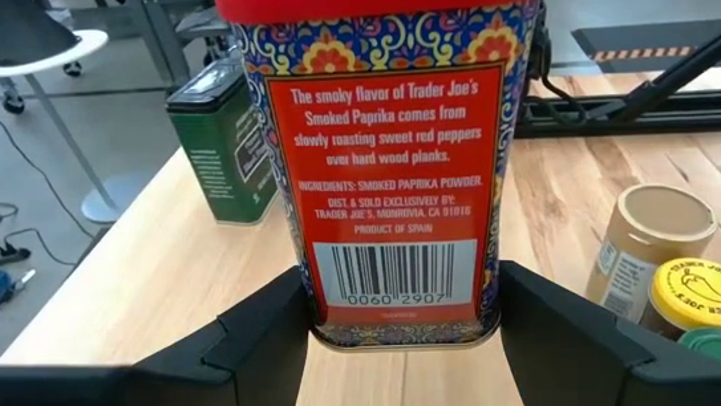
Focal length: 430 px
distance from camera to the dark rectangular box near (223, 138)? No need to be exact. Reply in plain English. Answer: It's about 23 centimetres away.
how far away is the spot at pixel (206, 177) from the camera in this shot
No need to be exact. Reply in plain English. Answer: Approximately 25 centimetres.
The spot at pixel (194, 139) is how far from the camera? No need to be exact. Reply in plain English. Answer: That's 23 centimetres.
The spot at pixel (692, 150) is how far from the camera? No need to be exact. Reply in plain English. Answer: About 51 centimetres from the camera.
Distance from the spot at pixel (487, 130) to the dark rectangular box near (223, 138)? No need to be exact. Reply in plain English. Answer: I get 19 centimetres.
